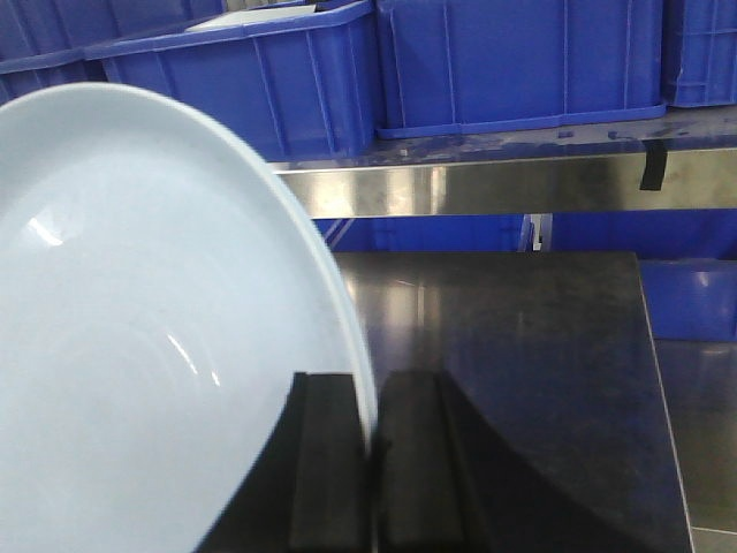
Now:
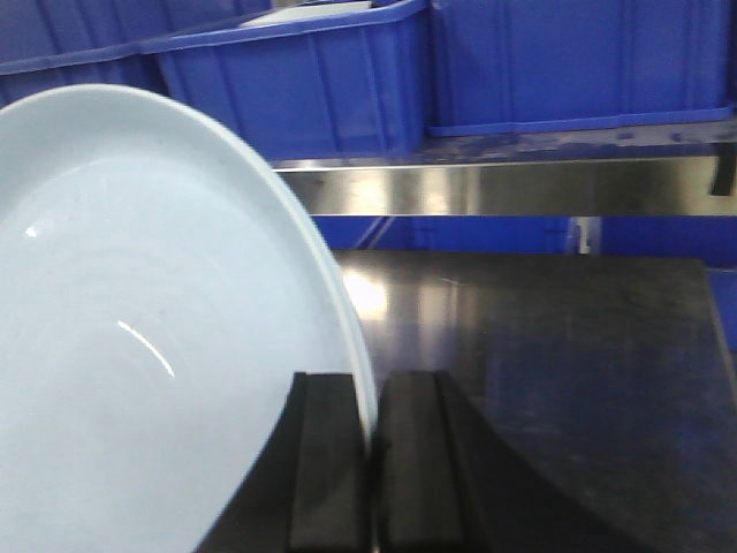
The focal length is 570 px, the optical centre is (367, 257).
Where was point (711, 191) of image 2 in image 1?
[641, 187]
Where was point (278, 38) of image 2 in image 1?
[223, 42]
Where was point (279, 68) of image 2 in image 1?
[225, 72]
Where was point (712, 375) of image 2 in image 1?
[639, 362]
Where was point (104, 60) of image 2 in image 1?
[47, 66]
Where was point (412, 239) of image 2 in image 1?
[373, 240]
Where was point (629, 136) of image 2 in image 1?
[568, 135]
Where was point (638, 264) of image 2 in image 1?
[576, 258]
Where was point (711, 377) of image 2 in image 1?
[638, 364]
